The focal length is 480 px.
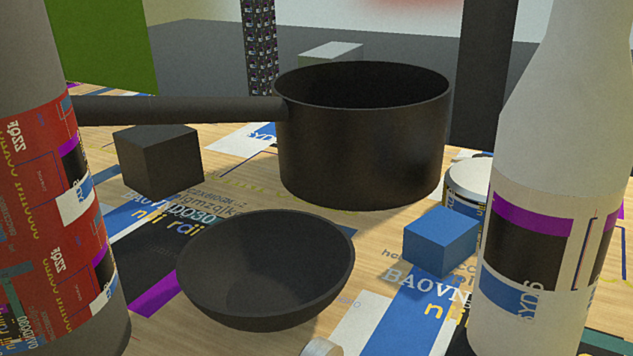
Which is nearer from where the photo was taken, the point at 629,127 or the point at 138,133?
the point at 629,127

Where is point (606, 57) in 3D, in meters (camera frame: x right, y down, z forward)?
(0.116, -0.048, 0.189)

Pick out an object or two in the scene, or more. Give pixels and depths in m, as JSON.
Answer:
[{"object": "block", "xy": [159, 159], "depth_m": 0.435}, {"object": "bowl", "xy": [266, 268], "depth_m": 0.346}, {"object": "pot", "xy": [323, 137], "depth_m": 0.396}]

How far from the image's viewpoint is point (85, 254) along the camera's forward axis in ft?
0.803

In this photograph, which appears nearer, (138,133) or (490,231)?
(490,231)

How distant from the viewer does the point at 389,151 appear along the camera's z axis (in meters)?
0.395

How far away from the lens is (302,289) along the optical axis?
0.324 metres

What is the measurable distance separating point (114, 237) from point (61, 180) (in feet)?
0.605

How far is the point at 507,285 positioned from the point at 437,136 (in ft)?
0.662

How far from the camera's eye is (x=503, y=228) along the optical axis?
0.232 meters

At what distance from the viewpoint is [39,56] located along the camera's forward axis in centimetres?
20.7

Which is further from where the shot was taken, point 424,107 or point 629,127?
point 424,107

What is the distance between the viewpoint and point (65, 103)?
22.8 cm

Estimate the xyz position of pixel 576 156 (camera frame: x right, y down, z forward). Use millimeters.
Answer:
(108, -9, 197)

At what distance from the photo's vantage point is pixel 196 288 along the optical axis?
302 millimetres

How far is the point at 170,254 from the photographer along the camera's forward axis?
1.221 ft

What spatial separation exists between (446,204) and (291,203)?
139 millimetres

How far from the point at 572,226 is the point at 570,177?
0.025 m
